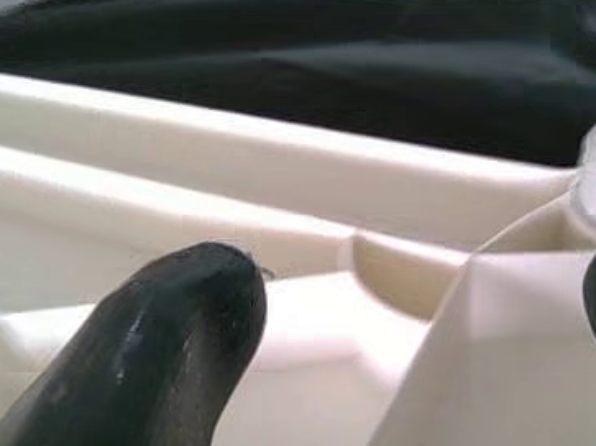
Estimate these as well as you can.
1. Along the viewing direction, how far away is the spot at x=50, y=428? (Unit: centimeters) Digits only.
6.0
2. Let me know the depth of the spot at x=204, y=364. (Unit: centimeters) Digits only.
8.0
3. What's the z-distance of the spot at x=35, y=15 from the camera? (Unit: centimeters) Digits only.
54.2
4. Now determine: the spot at x=155, y=389 or the spot at x=243, y=302, which is farther from the camera?
spot at x=243, y=302
5. The spot at x=50, y=428 is how far from the spot at x=35, y=15? (Unit: centimeters) Digits only.
54.5
6. What distance is the spot at x=224, y=264 from the camera at? (Unit: centimeters) Digits only.
9.1
